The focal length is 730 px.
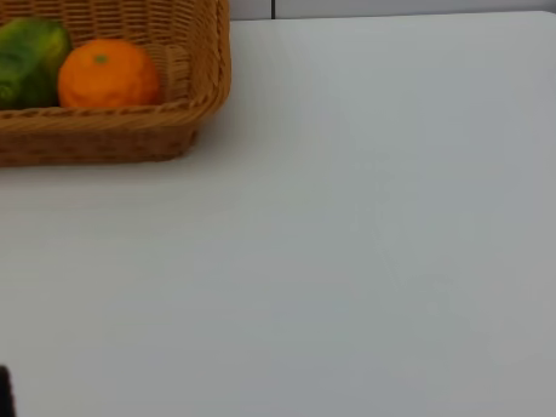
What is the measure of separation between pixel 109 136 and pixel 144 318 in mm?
134

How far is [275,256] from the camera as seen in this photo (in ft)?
1.56

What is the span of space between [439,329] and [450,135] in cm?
18.3

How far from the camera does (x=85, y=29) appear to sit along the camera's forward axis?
0.64 metres

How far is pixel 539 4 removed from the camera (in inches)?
26.97

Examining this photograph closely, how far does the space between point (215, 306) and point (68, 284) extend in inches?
3.78

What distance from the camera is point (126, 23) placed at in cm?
63.7

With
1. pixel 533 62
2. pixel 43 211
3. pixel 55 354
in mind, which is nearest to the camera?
pixel 55 354

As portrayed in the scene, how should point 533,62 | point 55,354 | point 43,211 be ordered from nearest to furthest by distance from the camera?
point 55,354
point 43,211
point 533,62

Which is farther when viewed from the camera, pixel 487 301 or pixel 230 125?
pixel 230 125

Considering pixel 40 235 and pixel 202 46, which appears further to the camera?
pixel 202 46

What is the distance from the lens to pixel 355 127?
569mm

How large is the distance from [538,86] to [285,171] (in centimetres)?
22.8

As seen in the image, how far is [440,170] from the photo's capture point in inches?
20.97

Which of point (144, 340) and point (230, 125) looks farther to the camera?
point (230, 125)

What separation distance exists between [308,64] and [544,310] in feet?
0.97

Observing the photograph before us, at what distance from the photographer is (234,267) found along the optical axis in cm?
47.1

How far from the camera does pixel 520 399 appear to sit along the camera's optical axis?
0.40 meters

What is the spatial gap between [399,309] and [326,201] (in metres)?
0.10

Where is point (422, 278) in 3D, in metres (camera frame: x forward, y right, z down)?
(0.462, 0.091, 0.044)

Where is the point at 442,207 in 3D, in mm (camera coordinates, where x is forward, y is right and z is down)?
(506, 114, 0)

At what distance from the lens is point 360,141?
1.829ft

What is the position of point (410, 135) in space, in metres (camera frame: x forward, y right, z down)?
(0.562, 0.101, -0.056)
